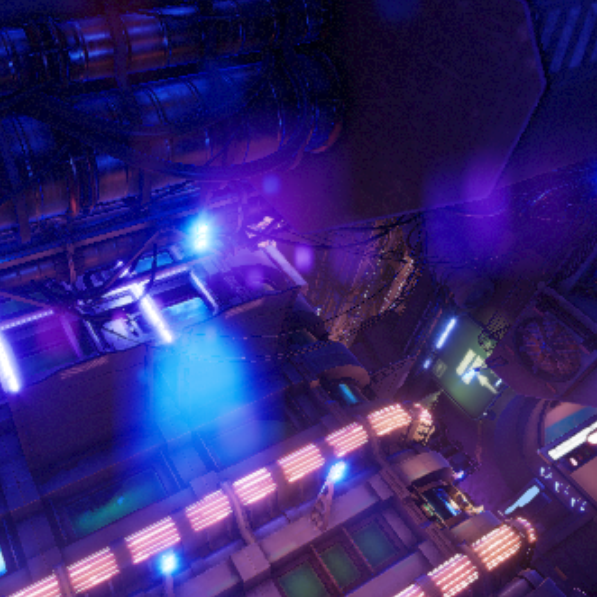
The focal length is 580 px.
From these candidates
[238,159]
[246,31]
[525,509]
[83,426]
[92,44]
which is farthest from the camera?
[525,509]

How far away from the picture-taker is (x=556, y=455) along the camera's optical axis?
33231mm

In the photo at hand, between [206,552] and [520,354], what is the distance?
24.9 m

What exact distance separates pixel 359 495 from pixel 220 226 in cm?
930

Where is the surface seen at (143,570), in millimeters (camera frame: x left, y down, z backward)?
(4359, 7544, -15515)

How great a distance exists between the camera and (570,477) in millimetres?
50088

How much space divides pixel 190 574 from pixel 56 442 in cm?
533

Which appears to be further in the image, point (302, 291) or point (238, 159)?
point (302, 291)

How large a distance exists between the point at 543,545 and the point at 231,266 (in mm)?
36090

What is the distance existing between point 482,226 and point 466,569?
31.5m

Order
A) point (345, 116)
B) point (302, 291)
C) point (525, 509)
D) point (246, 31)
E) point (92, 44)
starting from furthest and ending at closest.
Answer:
1. point (525, 509)
2. point (302, 291)
3. point (345, 116)
4. point (246, 31)
5. point (92, 44)

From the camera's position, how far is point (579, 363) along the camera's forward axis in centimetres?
3345

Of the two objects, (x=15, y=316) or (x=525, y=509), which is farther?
(x=525, y=509)

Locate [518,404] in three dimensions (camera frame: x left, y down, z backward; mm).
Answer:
(-16128, 8084, -47648)

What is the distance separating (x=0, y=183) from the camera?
7406 mm

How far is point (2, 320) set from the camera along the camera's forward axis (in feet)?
44.4

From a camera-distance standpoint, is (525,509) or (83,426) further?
(525,509)

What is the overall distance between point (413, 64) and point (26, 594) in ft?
48.5

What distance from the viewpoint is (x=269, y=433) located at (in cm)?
2000

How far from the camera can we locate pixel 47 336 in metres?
20.1

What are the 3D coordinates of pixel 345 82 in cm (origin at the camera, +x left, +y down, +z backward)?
(-73, -380, -1039)

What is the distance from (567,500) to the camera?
48.8 metres

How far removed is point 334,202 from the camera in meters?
11.7
